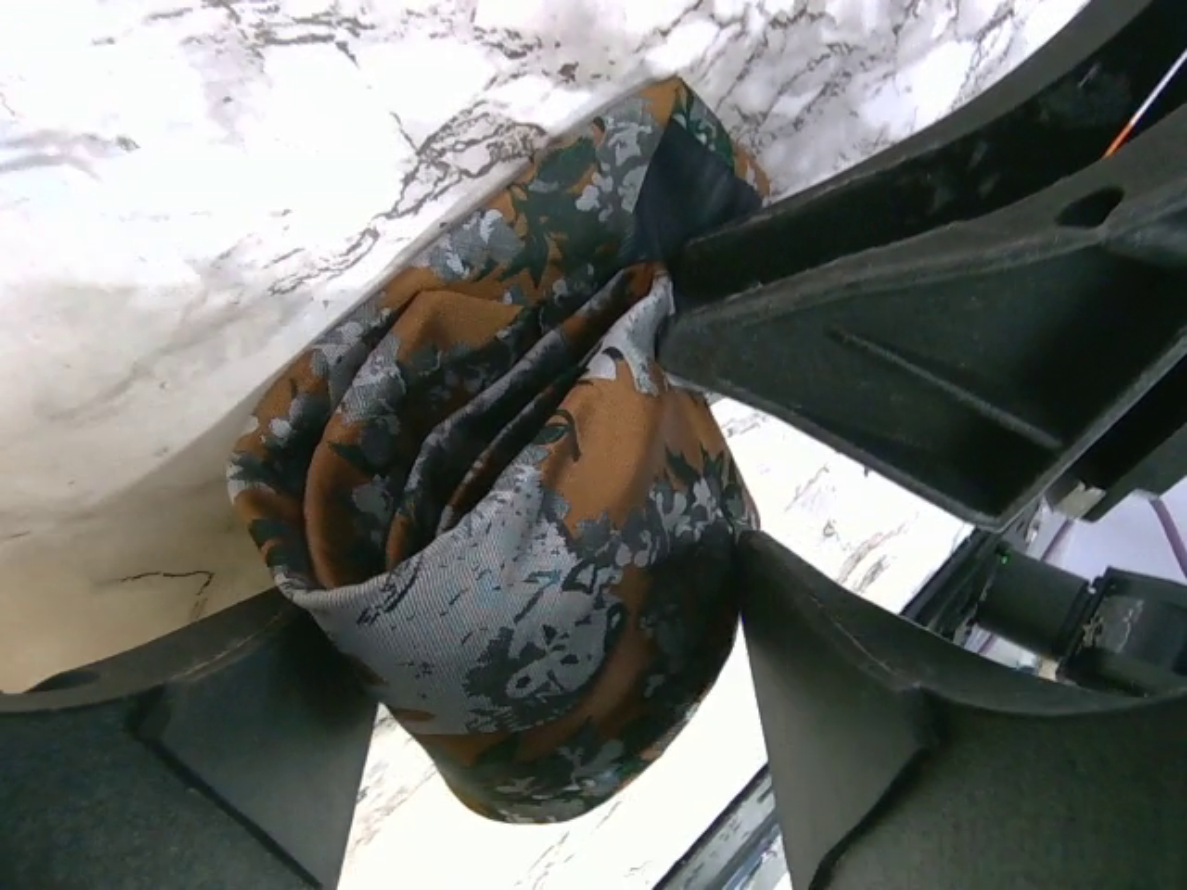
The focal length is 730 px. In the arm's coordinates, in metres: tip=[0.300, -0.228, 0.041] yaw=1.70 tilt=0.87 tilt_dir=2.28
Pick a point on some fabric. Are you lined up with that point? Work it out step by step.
Fabric: pixel (475, 481)
Spot straight below the gripper: (566, 546)
Gap right in the image ≈ -0.027 m
Gap up in the image ≈ 0.028 m
Image right, in the arm's axes = (cos(yaw), sin(yaw)) = (cos(1.70), sin(1.70)) = (-0.129, 0.992)
Image up, in the arm's axes = (-sin(yaw), cos(yaw)) = (-0.992, -0.129)
Move = gap right × image right + gap up × image up = -0.027 × (-0.129, 0.992) + 0.028 × (-0.992, -0.129) = (-0.024, -0.030) m
Goal = tip + move = (0.300, -0.228) + (-0.024, -0.030) = (0.276, -0.258) m
Length of the move = √((-0.024)² + (-0.030)²) = 0.038 m
Lined up (within 0.02 m)? 0.038 ≥ 0.02, so no
